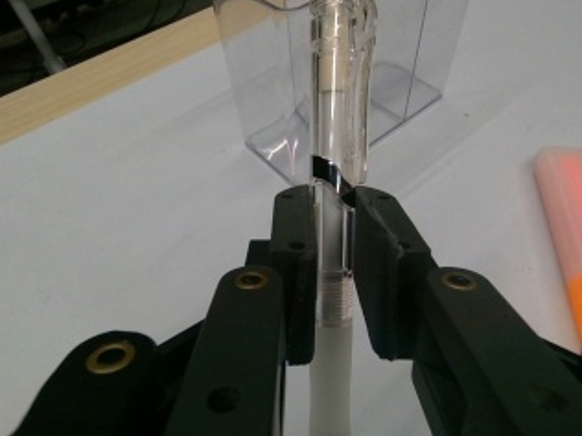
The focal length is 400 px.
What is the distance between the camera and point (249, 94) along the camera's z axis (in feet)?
0.678

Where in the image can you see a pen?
(336,170)

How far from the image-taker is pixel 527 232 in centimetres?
19.6

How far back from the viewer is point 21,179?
0.249 metres

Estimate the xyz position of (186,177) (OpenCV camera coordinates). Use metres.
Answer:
(-0.062, -0.024, 0.239)

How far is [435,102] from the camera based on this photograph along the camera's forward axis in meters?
0.262

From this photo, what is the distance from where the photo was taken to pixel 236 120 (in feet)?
0.877

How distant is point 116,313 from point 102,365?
143 mm

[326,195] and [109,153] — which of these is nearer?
[326,195]

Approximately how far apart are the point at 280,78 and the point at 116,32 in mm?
1622

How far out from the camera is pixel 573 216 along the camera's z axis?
183 mm

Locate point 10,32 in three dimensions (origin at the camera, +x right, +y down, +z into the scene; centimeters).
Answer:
(-97.7, -64.9, 140.2)

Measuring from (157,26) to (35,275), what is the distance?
5.111 feet

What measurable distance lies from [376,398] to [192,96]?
23.0cm

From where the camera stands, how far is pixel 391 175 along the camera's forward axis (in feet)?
0.743

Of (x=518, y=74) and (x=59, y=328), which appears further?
(x=518, y=74)

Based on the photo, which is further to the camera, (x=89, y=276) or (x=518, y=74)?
(x=518, y=74)

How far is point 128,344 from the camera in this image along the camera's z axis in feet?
0.205
